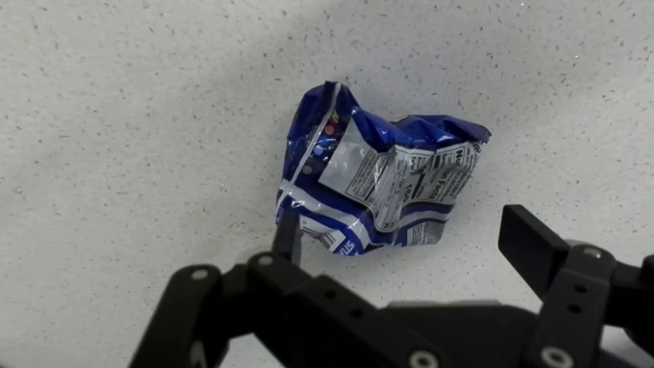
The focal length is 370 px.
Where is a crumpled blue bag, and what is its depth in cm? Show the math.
Pixel: (383, 179)
Opposite edges: (285, 152), (455, 203)
Span in pixels = sqrt((455 - 285)^2 + (203 - 152)^2) = 177 px
True span: about 10.3 cm
Distance from the camera = focal length * true span / span in pixels = 370 * 10.3 / 177 = 21.5 cm
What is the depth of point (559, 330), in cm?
7.8
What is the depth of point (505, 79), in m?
0.232
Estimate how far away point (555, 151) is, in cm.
25.9
